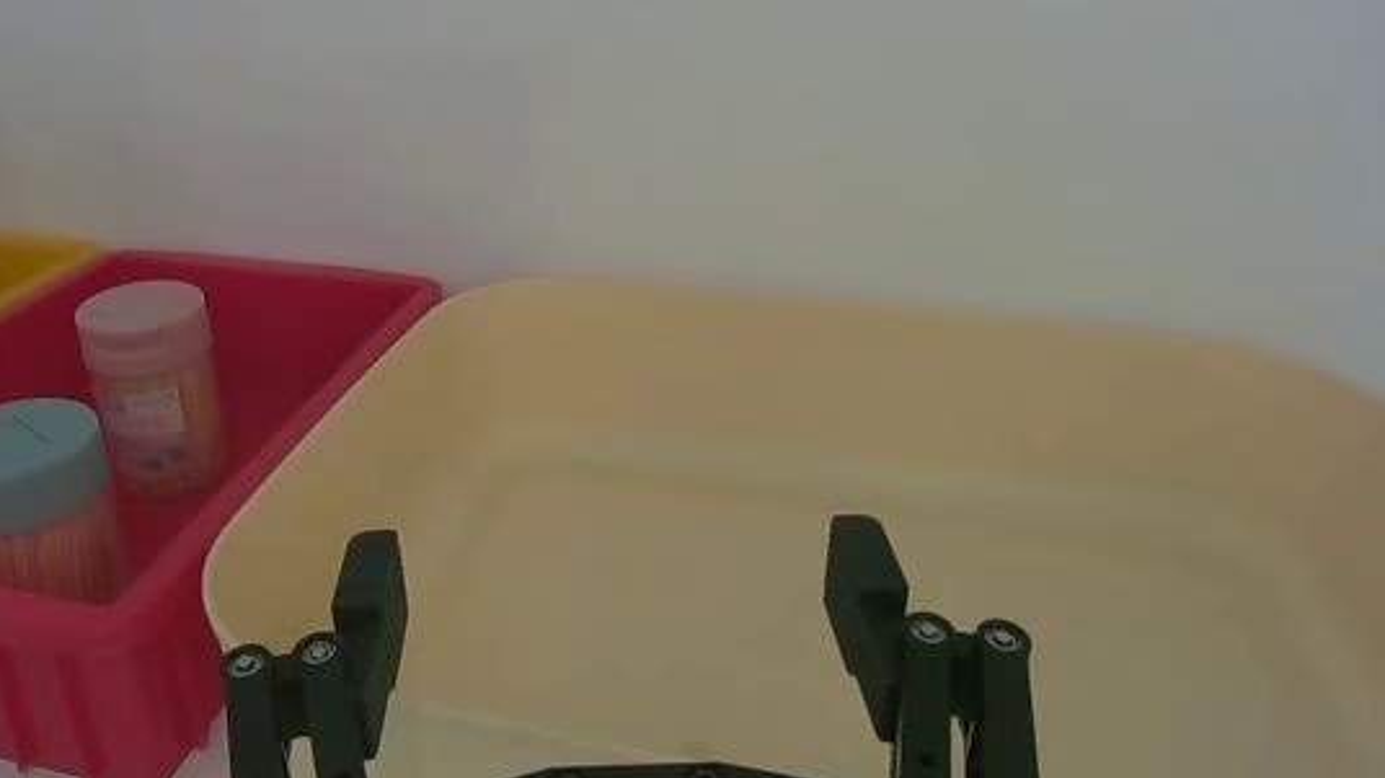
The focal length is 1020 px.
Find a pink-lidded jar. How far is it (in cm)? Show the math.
Pixel: (143, 329)
Endpoints: (133, 282), (181, 491)
Span in the image = √((181 - 133)² + (491 - 282)²) = 214 px
True span ≈ 8.9 cm
Depth = focal length × true span / span in the image = 1020 × 8.9 / 214 = 42.4 cm
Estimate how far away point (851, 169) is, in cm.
41.1
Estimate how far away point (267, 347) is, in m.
0.493
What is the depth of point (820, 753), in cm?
30.5
